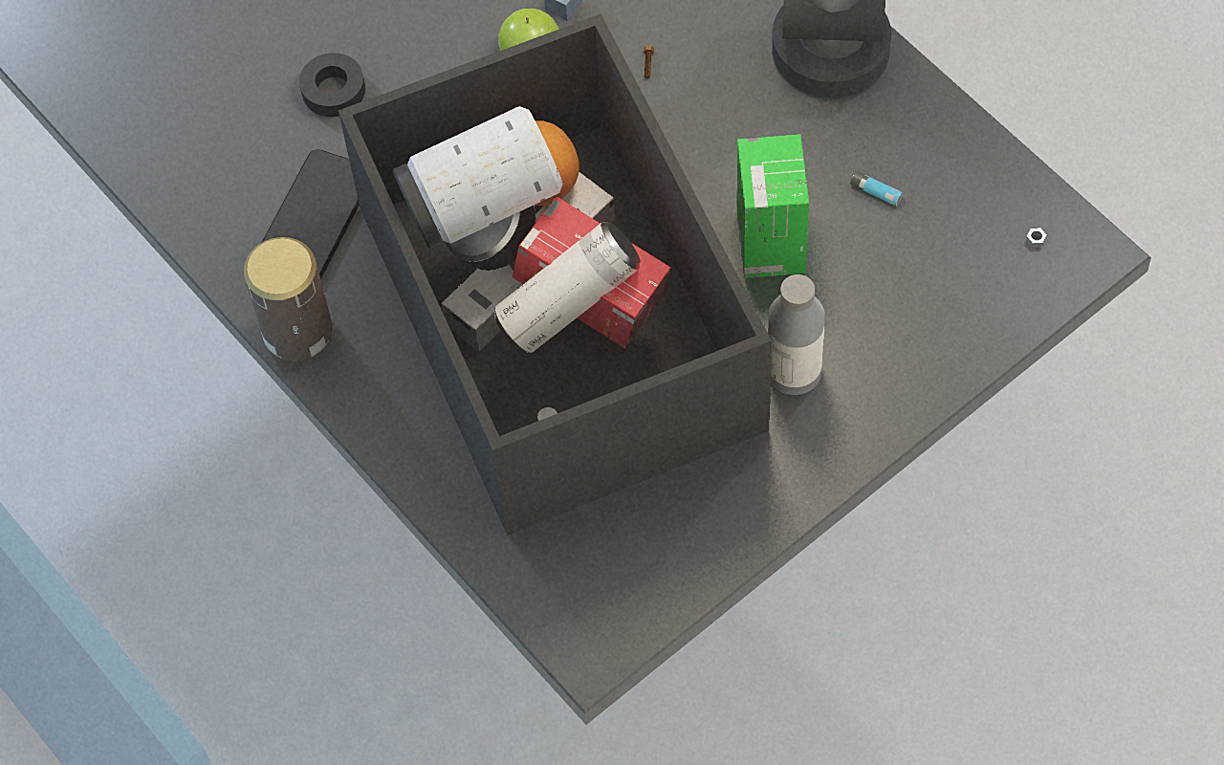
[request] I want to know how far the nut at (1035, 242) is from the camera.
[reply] About 2.6 m from the camera.
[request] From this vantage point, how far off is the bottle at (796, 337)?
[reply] It's roughly 2.4 m from the lens.
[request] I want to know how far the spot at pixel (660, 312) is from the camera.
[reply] I'd estimate 2.6 m.
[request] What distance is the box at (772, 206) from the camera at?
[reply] Depth: 2.5 m.
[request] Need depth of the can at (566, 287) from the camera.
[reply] About 2.4 m.
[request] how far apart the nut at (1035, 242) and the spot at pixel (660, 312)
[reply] I'd say 0.4 m.
